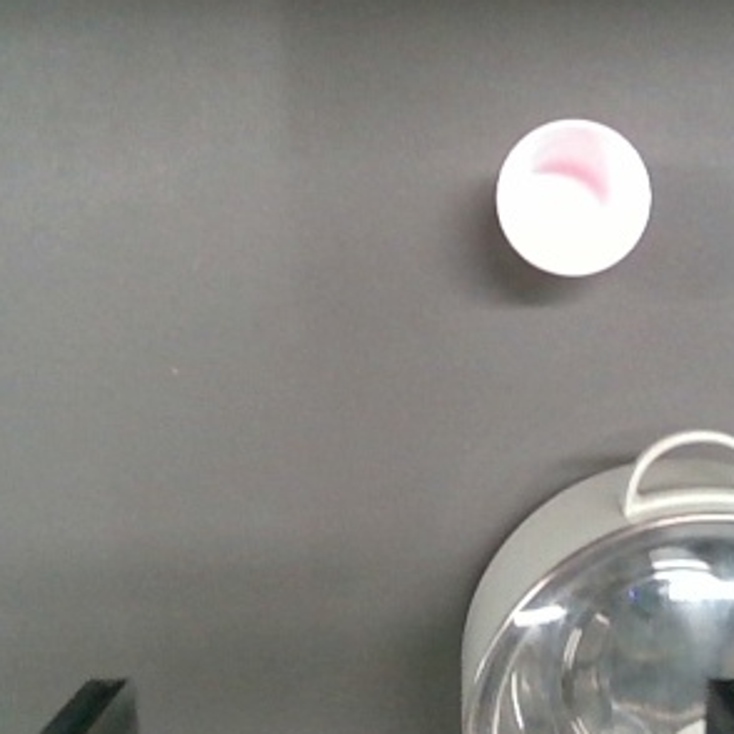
The span of the cup from edge to edge is 8 centimetres.
Going straight from the pot at (625, 645) to the cup at (570, 195) covers 27 centimetres.
